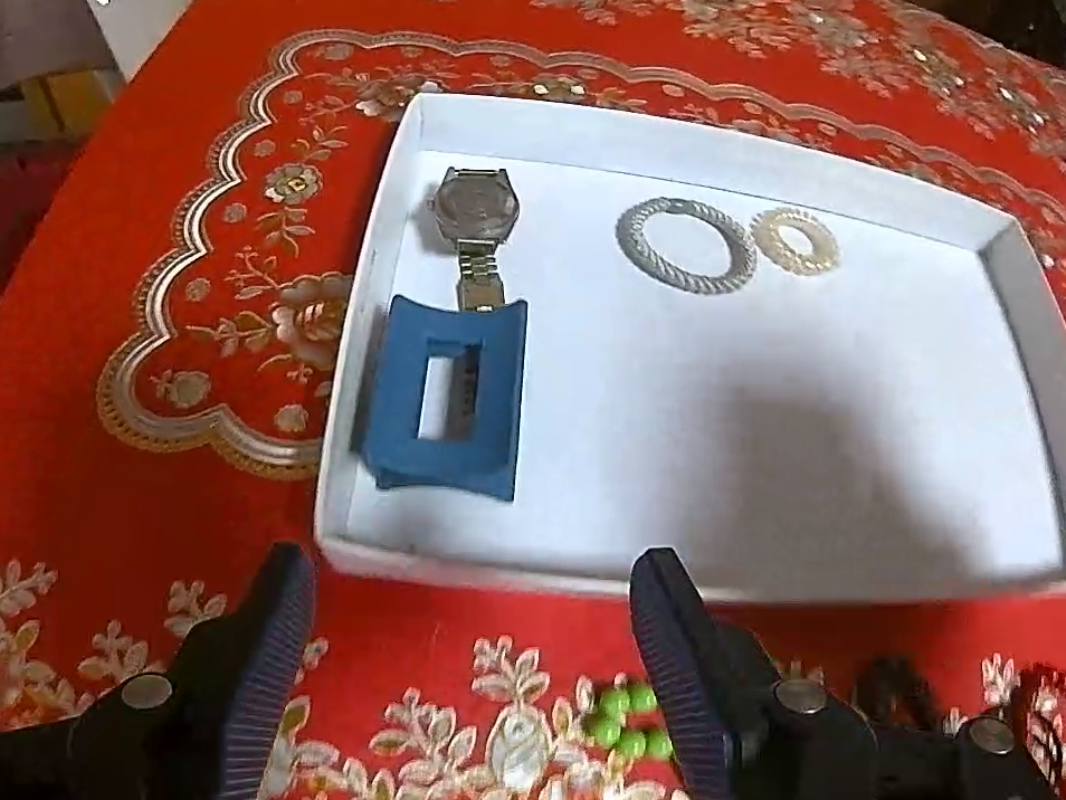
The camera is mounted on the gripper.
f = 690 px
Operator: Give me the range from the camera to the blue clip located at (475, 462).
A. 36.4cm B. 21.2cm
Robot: B.
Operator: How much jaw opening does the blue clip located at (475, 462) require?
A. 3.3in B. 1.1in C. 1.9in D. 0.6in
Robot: C.
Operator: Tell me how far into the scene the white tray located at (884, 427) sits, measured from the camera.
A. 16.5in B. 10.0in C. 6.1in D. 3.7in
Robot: B.
